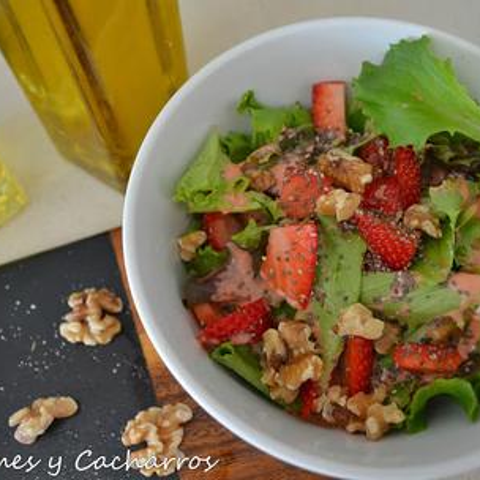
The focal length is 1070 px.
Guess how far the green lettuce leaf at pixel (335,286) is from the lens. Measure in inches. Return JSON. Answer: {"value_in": 16.5}
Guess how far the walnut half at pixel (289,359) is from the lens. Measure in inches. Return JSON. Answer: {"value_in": 16.2}
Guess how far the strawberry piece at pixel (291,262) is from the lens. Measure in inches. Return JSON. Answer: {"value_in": 16.4}
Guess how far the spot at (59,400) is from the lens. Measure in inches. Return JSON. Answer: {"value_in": 18.4}
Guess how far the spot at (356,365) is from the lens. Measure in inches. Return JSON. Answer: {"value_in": 16.2}
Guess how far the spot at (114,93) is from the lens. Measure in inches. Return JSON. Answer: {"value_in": 18.1}
